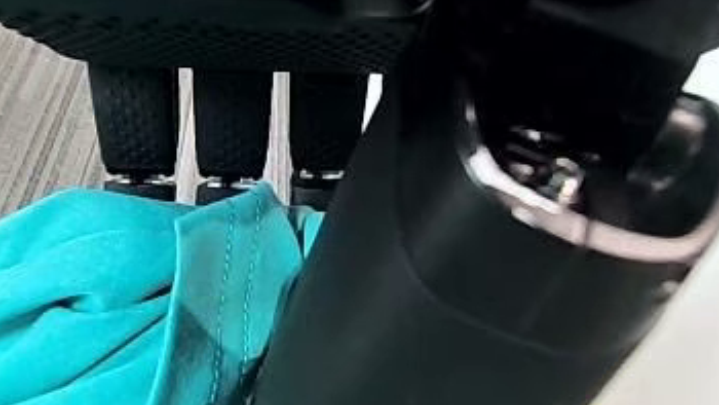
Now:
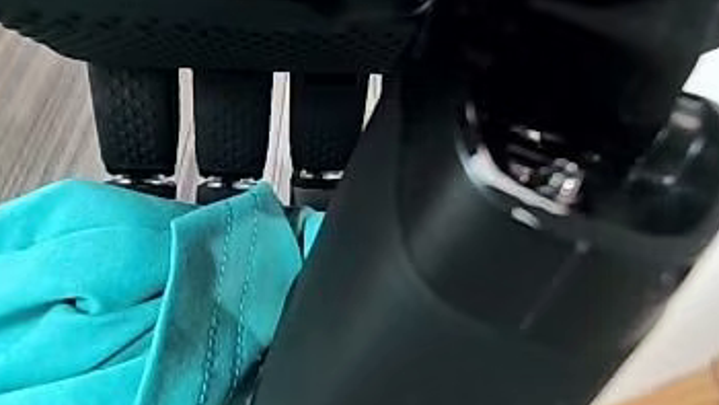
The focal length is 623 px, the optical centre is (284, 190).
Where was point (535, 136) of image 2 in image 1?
on the gripper
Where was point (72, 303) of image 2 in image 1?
moved
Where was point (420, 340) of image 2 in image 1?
on the gripper
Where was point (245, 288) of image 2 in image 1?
moved
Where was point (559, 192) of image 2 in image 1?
on the gripper
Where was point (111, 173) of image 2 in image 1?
on the gripper
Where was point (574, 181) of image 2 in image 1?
on the gripper
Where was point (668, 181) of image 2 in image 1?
on the gripper
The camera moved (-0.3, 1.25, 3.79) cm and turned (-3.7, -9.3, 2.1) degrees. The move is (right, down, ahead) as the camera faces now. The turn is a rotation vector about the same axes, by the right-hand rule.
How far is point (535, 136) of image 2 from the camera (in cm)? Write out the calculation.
Match in image 1: it moves with the camera, so can't triangulate
Estimated depth ≈ 5.2 cm
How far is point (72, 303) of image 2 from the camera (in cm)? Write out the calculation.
Match in image 1: it moved, so can't triangulate
Estimated depth ≈ 9.8 cm
